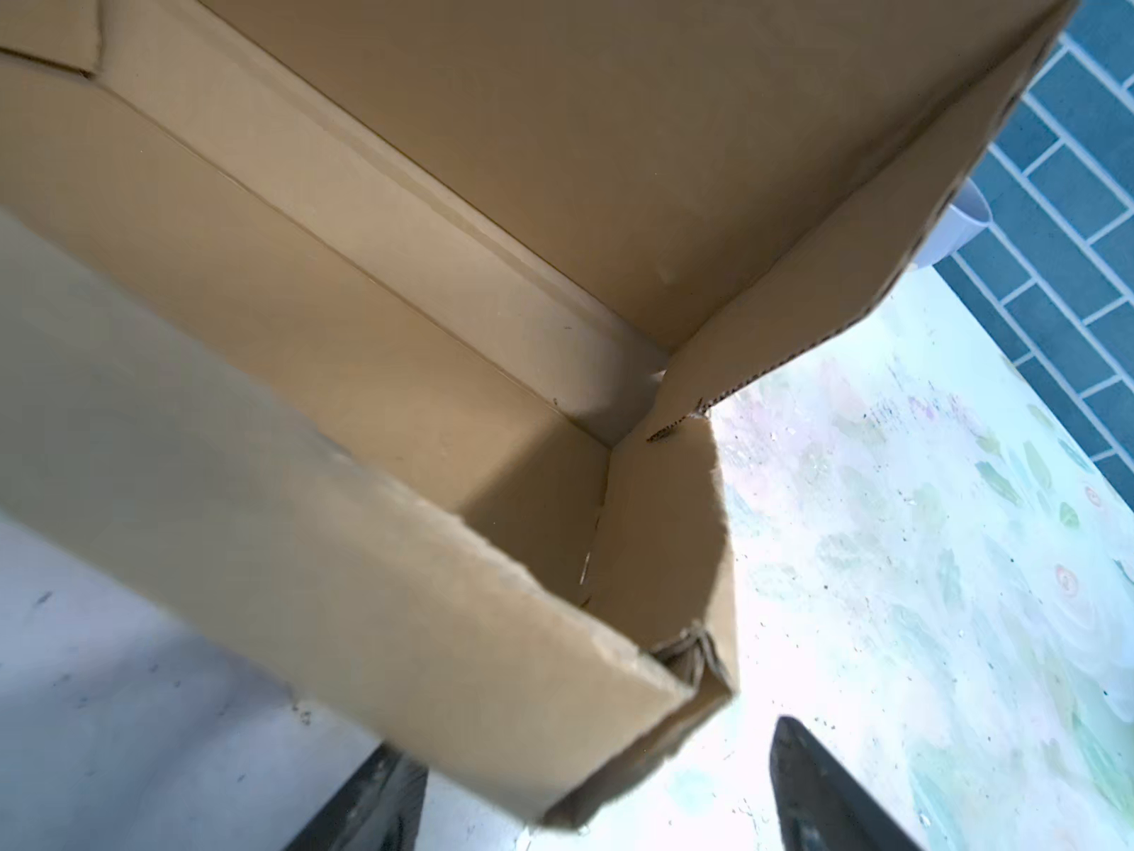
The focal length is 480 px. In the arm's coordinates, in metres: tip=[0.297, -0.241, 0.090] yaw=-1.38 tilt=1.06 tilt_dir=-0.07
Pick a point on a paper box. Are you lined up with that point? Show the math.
Paper box: pixel (373, 367)
Where the gripper would land if lowered vertically: (485, 755)
Offset right in the picture ≈ -0.059 m
Offset up in the picture ≈ 0.109 m
Picture right, in the arm's axes = (cos(yaw), sin(yaw)) = (cos(-1.38), sin(-1.38)) = (0.190, -0.982)
Picture up, in the arm's axes = (-sin(yaw), cos(yaw)) = (0.982, 0.190)
Move = offset right * picture right + offset up * picture up = -0.059 * (0.190, -0.982) + 0.109 * (0.982, 0.190) = (0.096, 0.079) m
Goal = tip + move = (0.297, -0.241) + (0.096, 0.079) = (0.393, -0.162) m
Length of the move = sqrt(0.096^2 + 0.079^2) = 0.124 m
Lined up (within 0.02 m)? 0.124 >= 0.02, so no
